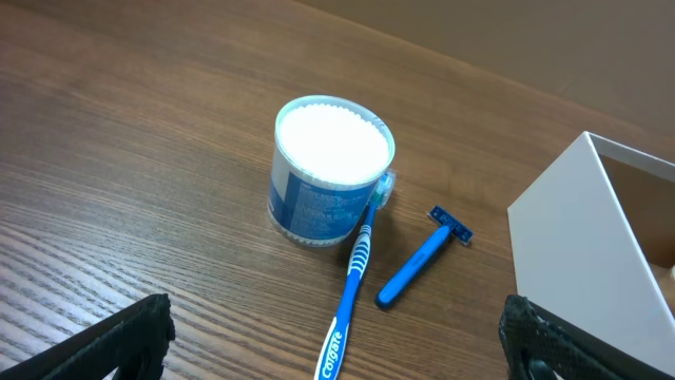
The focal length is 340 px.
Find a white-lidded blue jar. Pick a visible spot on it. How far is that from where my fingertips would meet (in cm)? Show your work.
Where the fingertips would meet: at (335, 312), depth ≈ 9.5 cm
White-lidded blue jar: at (314, 207), depth ≈ 22.6 cm
Forward = object depth - fingertip depth = 22.6 - 9.5 = 13.1 cm
Right of the fingertips ≈ -1.5 cm
Down from the fingertips ≈ -2.3 cm
Straight-line distance = √(forward² + right² + down²) = √(13.1² + (-1.5)² + (-2.3)²) = 13.4 cm
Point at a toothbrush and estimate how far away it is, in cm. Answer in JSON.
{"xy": [331, 355], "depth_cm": 21.1}
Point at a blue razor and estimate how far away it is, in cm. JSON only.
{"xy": [450, 228], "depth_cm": 29.8}
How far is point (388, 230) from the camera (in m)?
0.290
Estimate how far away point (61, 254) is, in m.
0.215
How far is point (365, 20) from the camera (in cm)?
55.1
